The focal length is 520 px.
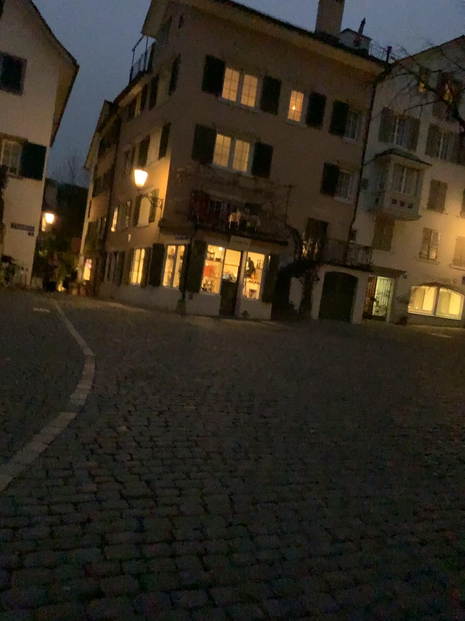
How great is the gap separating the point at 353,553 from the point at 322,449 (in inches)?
65.9

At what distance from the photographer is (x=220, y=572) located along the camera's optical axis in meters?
2.29

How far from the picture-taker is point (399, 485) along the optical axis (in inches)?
144

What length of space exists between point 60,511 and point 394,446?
3033 mm

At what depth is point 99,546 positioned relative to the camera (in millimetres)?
2377

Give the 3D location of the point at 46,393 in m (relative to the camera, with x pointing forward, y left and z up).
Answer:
(4.74, 1.70, -0.82)

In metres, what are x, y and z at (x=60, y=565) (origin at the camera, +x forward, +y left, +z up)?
(2.19, 0.72, -1.10)

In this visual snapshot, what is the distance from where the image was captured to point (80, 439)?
3754mm

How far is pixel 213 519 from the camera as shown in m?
2.79

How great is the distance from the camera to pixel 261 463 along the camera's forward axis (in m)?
3.76

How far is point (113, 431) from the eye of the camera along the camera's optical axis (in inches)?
158

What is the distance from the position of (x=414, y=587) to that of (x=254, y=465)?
4.92 ft

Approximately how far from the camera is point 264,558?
8.07ft

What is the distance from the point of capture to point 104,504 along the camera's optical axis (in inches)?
110

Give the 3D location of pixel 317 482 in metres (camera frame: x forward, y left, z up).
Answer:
(3.52, -0.58, -1.22)
